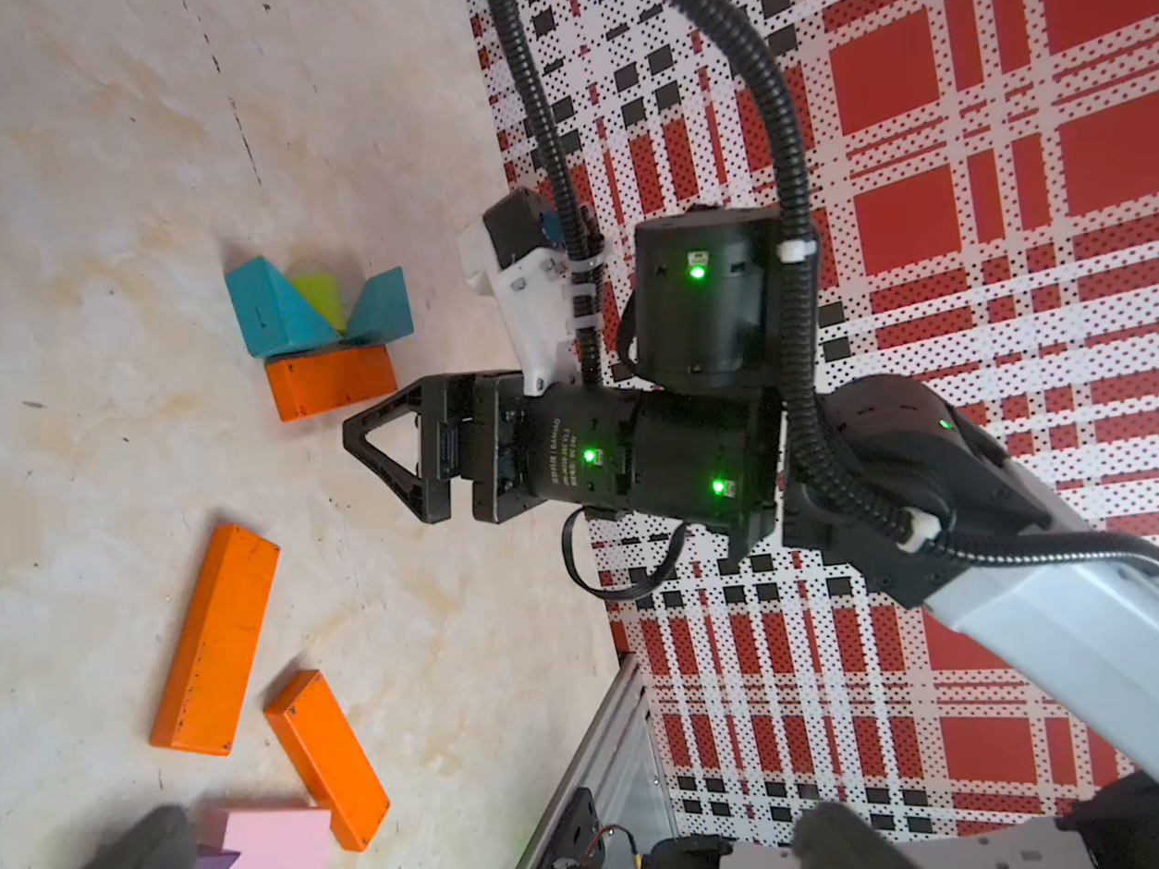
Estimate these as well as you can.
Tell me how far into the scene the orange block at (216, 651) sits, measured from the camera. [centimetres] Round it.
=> about 26cm
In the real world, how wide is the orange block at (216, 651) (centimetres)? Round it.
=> about 3cm
